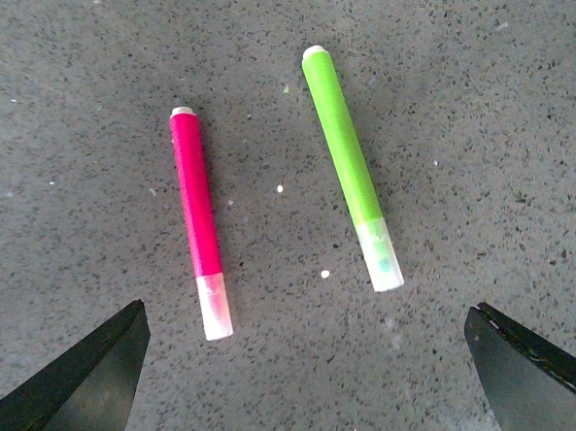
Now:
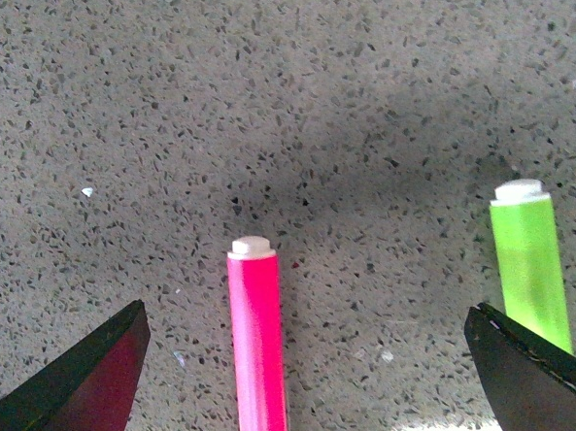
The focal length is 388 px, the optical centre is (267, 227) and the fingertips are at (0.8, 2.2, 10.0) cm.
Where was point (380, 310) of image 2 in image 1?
[257, 139]
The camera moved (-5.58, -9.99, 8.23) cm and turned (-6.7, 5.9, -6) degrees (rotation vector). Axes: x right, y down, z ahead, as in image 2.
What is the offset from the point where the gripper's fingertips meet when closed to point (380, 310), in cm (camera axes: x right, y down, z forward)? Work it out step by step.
In image 1: (257, 139)
Lens distortion: small
Without the rotation = (257, 139) rotated by (6.7, -5.9, 6) degrees = (228, 86)
Disparity in y = 86 - 310 = -224 px
Pixels from centre = 86 - 227 = -141 px
Depth = (focal length * move down - pixels from centre * move ahead) / disparity = (388 * (-9.99) - (-141) * 8.23) / (-224) = (-3876.12 - (-1160.43)) / (-224) = -2715.69 / (-224) = 12.1 cm
Right of the camera = (x - centre x) * depth / focal length = (380 - 267) * 12.1 / 388 = 3.5 cm
Down from the camera = (y - centre y) * depth / focal length = (310 - 227) * 12.1 / 388 = 2.6 cm
Offset = (right, down, depth) - fingertips = (3.5, 2.6, 12.1) - (0.8, 2.2, 10.0) = (2.7, 0.4, 2.1) cm
Would closing now pinch that exact spot? no
